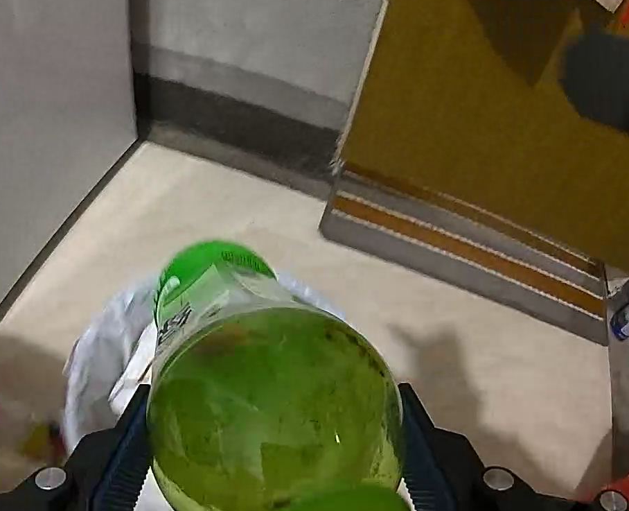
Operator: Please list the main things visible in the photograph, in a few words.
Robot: Green container, lined bin, cardboard, striped base, gripper jaws
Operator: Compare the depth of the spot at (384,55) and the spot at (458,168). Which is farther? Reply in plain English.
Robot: The spot at (458,168) is farther.
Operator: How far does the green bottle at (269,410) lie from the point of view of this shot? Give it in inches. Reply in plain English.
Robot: About 3.4 inches.
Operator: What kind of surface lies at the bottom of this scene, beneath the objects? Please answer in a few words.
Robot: A pale beige indoor floor
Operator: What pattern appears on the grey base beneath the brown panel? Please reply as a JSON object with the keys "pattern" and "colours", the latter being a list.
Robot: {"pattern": "stripes", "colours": ["grey", "orange-brown", "white"]}
